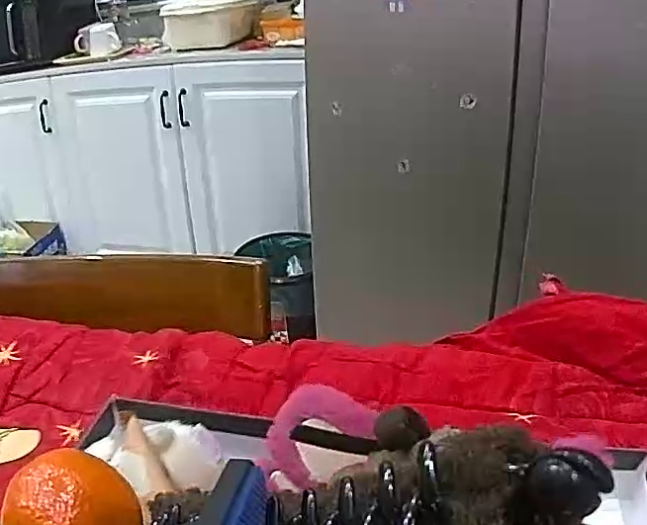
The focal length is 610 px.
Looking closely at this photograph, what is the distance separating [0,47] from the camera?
165.8cm

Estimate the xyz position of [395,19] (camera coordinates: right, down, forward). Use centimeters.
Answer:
(12.0, -43.6, 102.1)

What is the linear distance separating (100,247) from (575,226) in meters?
1.49

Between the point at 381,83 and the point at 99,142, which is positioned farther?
the point at 99,142

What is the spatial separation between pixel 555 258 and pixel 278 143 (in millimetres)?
811

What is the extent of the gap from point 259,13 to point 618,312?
158.4 cm

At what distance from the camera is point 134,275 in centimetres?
57.0

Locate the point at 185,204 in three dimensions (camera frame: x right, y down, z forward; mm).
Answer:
(-414, -177, 1787)

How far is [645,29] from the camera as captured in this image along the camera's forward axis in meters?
0.91

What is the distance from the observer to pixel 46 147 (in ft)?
5.88

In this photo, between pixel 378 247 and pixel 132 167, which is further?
pixel 132 167

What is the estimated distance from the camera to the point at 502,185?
1124 mm

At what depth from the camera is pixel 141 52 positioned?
1.66 metres

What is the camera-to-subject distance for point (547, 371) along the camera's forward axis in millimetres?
384

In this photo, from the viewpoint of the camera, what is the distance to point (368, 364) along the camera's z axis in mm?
419

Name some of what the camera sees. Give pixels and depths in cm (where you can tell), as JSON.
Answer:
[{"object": "orange", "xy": [70, 522], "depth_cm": 12.8}, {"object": "brown plush animal", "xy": [444, 516]}]

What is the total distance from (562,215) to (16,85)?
1630 millimetres

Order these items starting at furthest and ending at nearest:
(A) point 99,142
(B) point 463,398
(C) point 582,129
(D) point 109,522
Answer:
(A) point 99,142 → (C) point 582,129 → (B) point 463,398 → (D) point 109,522
